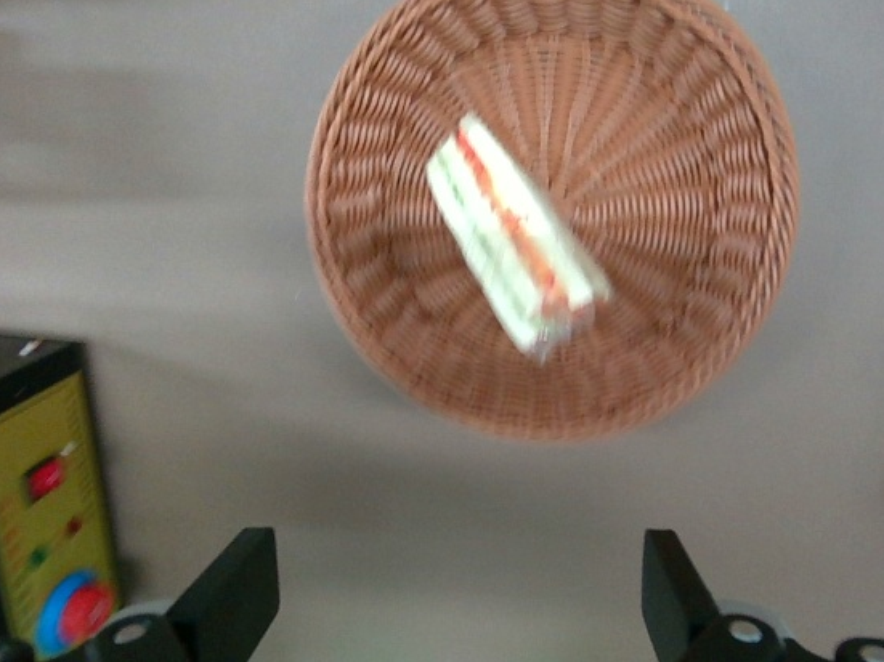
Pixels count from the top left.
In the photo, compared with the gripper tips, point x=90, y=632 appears lower.
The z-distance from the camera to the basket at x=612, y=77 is 39 cm.
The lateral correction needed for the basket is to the right.
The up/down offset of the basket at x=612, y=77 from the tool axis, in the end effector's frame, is 17 cm up.
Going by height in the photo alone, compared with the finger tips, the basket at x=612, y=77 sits higher.
